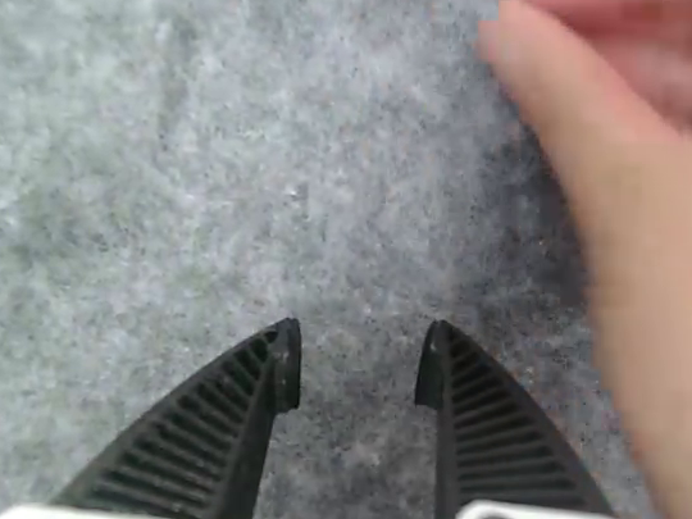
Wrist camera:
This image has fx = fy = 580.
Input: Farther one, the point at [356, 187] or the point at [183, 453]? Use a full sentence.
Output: Of the point at [356, 187] and the point at [183, 453], the one sitting further away is the point at [356, 187].
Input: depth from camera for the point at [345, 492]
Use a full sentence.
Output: The point at [345, 492] sits 5.3 inches from the camera.
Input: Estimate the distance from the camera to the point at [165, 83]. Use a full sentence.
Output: The photo places the point at [165, 83] at a depth of 5.1 inches.
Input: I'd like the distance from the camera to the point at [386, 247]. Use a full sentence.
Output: The point at [386, 247] lies at roughly 5.5 inches from the camera.
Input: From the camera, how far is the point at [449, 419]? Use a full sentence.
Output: The point at [449, 419] has a depth from the camera of 3.8 inches.
